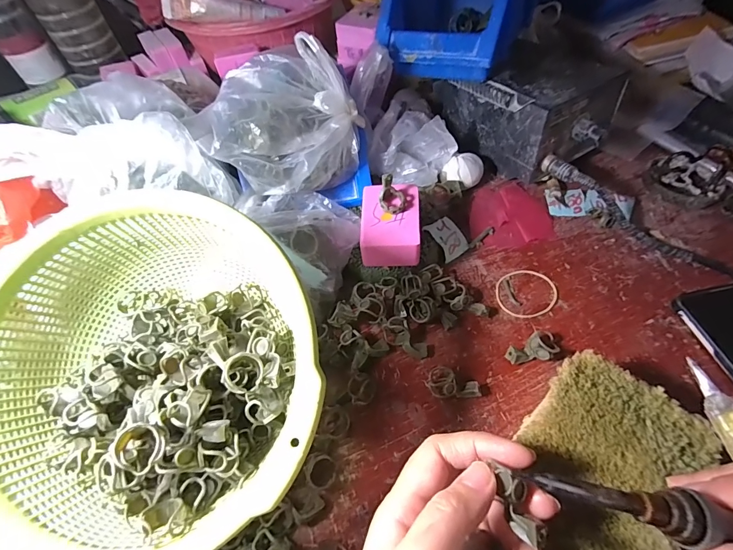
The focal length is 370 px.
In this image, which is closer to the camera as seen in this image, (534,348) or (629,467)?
(629,467)

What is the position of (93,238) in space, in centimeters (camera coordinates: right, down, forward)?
(-17.0, -2.3, 23.1)

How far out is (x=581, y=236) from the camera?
35.3 cm

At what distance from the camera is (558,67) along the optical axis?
0.370 metres

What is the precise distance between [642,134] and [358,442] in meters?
0.434

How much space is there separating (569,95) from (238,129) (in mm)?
287

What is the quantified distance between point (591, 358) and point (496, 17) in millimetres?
287

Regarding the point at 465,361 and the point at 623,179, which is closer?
the point at 465,361

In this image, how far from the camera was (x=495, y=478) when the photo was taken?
171mm

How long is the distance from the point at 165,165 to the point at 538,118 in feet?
1.024

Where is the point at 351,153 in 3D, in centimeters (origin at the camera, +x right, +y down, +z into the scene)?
(-1.4, -11.2, 34.0)

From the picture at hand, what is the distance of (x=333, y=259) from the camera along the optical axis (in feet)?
1.021

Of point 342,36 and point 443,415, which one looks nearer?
point 443,415

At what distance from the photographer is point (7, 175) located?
28.0 cm

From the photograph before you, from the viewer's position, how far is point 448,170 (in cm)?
38.7

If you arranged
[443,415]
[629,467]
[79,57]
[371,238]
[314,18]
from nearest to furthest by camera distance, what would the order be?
[629,467]
[443,415]
[371,238]
[314,18]
[79,57]

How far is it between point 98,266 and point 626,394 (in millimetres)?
349

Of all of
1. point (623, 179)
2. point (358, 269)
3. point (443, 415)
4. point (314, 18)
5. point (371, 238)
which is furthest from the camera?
point (314, 18)

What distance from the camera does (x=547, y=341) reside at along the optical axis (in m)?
0.286

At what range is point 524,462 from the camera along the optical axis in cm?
17.9

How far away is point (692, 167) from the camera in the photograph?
14.82 inches

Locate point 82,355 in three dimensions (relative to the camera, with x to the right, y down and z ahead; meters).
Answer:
(-0.200, 0.057, 0.261)

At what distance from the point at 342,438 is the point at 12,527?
0.178 metres
